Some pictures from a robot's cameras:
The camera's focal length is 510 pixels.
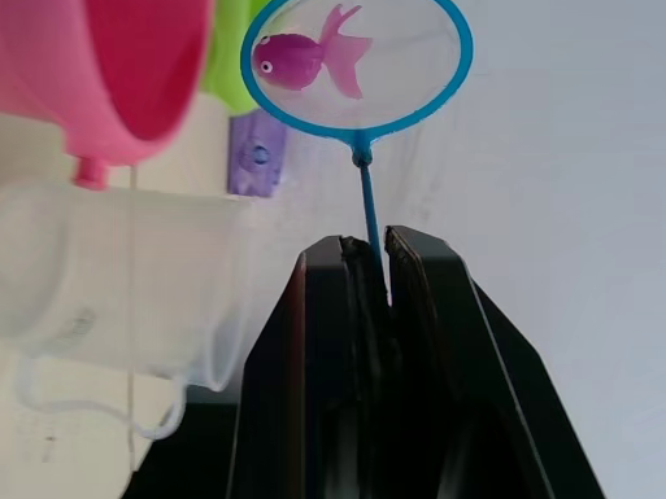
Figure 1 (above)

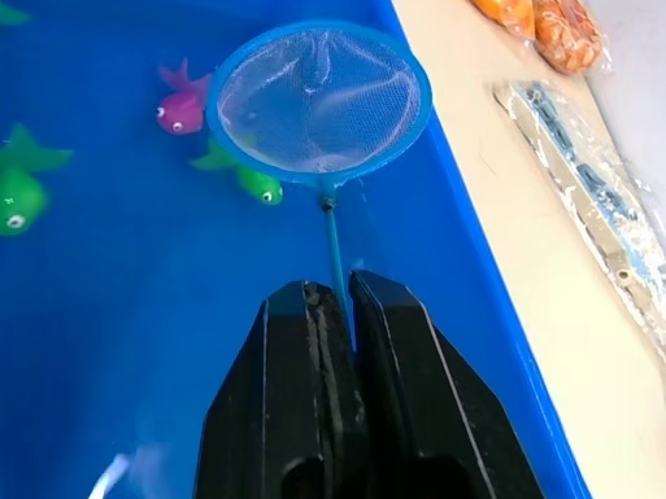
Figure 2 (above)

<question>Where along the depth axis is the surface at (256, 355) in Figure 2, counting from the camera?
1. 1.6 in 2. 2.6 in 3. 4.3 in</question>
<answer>2. 2.6 in</answer>
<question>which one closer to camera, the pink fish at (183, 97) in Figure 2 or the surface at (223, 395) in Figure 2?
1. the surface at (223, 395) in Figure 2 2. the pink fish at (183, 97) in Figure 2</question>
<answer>1. the surface at (223, 395) in Figure 2</answer>
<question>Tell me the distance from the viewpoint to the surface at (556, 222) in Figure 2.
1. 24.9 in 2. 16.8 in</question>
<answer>2. 16.8 in</answer>
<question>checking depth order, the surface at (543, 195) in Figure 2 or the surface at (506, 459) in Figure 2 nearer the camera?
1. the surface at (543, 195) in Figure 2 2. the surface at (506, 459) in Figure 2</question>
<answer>2. the surface at (506, 459) in Figure 2</answer>
